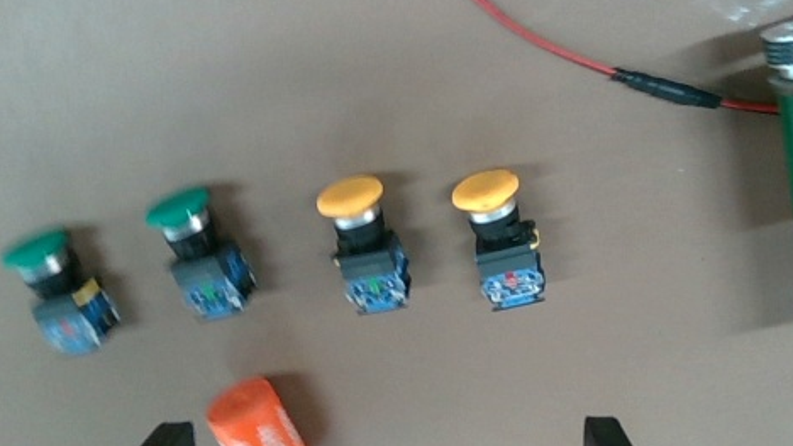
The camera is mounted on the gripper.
Would the orange cylinder at (251, 424) be in the half of this photo touching the neighbouring image if the neighbour went on the right?
[A] no [B] yes
[A] no
Sweeping upward from the bottom border of the picture, would the orange cylinder at (251, 424) be reached after the yellow button at (353, 195)?
[A] yes [B] no
[B] no
